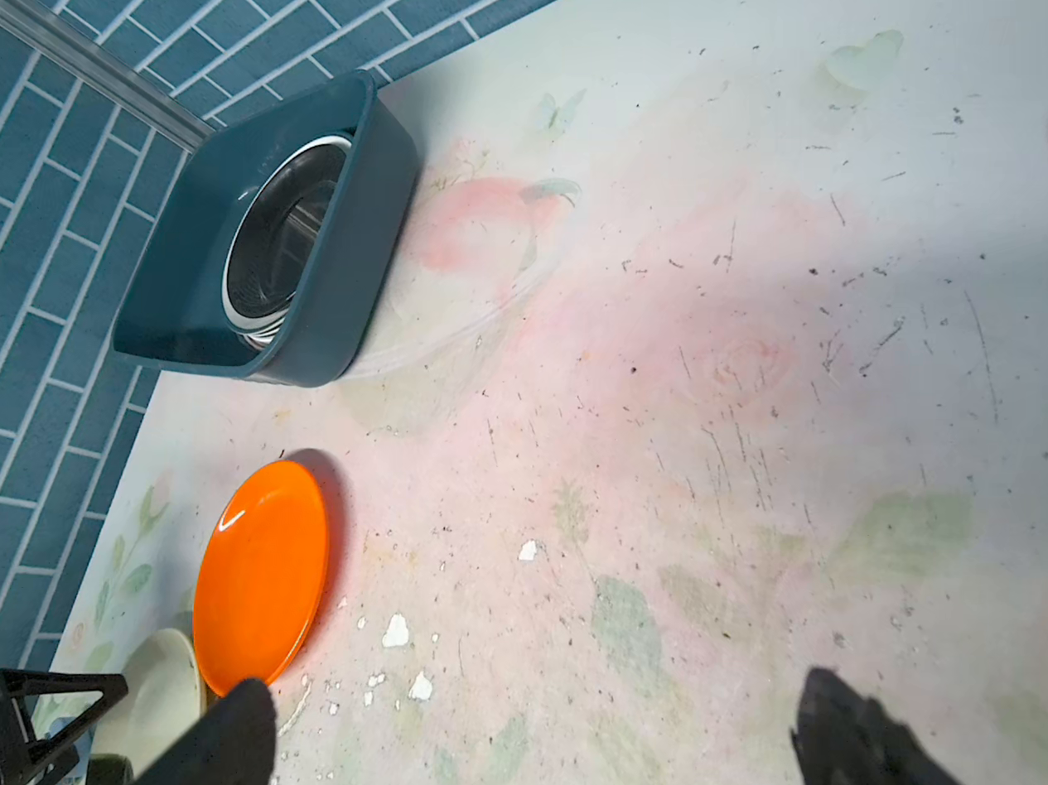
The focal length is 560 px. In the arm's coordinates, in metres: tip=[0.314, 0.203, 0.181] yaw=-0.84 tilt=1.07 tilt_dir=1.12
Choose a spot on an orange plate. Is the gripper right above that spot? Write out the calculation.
Orange plate: at (260, 578)
Going straight down, the gripper lands at: (767, 697)
Offset right in the picture ~ -0.344 m
Offset up in the picture ~ 0.073 m
Picture right, in the arm's axes = (cos(yaw), sin(yaw)) = (cos(-0.84), sin(-0.84)) = (0.667, -0.745)
Picture up, in the arm's axes = (-sin(yaw), cos(yaw)) = (0.745, 0.667)
Move = offset right * picture right + offset up * picture up = -0.344 * (0.667, -0.745) + 0.073 * (0.745, 0.667) = (-0.175, 0.305) m
Target = tip + move = (0.314, 0.203) + (-0.175, 0.305) = (0.139, 0.508) m
Distance to move = sqrt((-0.175)**2 + 0.305**2) = 0.352 m
Lined up (within 0.02 m)? 0.352 >= 0.02, so no
